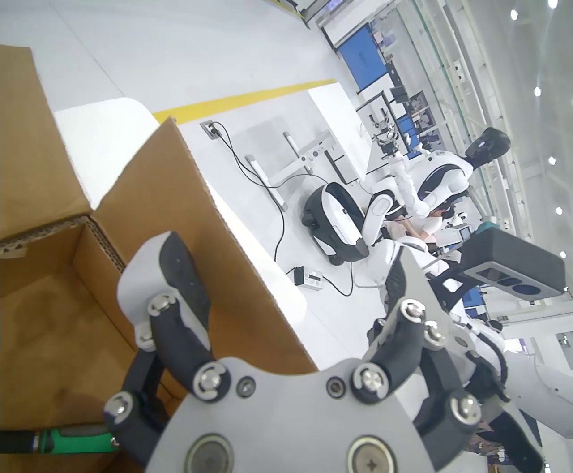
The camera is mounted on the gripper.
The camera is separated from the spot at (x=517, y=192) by 5.7 m.
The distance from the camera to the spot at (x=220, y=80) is 1.6 m.
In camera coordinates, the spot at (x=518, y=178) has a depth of 5.6 m.
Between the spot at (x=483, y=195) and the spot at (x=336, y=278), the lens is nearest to the spot at (x=336, y=278).
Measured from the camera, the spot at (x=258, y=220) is 1.5 m away.
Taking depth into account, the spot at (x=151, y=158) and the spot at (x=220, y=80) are 2.0 m apart.
